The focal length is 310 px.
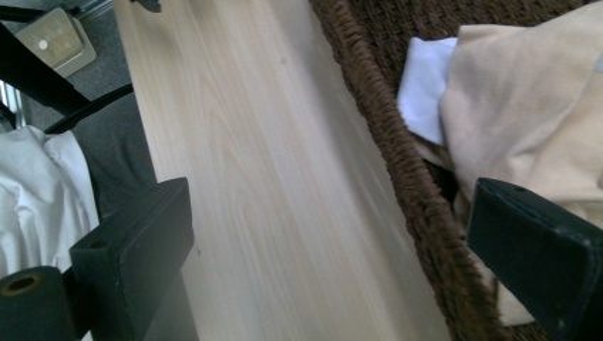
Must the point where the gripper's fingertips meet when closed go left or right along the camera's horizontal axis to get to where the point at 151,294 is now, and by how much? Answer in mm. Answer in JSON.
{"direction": "left", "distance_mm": 44}

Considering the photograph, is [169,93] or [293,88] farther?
[169,93]

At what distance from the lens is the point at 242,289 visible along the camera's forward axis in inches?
9.73

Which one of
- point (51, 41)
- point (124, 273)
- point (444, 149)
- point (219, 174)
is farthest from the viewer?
point (51, 41)

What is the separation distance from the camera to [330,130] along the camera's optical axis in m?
0.259

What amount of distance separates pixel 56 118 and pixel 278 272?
1389 millimetres

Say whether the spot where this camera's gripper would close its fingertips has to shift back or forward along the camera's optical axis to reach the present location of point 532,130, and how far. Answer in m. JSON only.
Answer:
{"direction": "forward", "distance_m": 0.052}

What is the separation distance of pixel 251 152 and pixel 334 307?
5.61 inches

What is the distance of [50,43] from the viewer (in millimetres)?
1176

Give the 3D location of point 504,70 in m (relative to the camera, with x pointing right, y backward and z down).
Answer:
(0.123, -0.185, -0.061)

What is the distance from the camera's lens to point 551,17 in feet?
0.790

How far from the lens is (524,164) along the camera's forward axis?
163mm

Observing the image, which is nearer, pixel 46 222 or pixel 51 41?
pixel 46 222

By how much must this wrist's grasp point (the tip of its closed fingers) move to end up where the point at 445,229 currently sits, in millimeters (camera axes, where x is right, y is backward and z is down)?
(51, -15, 16)

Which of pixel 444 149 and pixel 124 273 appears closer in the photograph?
pixel 124 273

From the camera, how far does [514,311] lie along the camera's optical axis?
0.183 m

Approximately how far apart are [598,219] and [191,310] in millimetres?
293

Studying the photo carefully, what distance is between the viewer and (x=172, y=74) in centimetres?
30.5

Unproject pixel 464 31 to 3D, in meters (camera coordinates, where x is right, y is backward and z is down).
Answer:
(0.110, -0.205, -0.093)

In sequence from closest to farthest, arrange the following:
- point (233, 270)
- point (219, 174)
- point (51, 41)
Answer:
1. point (233, 270)
2. point (219, 174)
3. point (51, 41)

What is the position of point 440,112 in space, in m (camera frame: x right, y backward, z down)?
(0.100, -0.220, -0.042)

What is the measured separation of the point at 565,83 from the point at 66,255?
42.2 centimetres

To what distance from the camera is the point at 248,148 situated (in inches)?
10.67

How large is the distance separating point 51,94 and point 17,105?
3.521ft

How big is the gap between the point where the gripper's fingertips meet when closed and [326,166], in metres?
0.142

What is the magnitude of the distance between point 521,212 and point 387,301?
172mm

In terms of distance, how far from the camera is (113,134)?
38.7cm
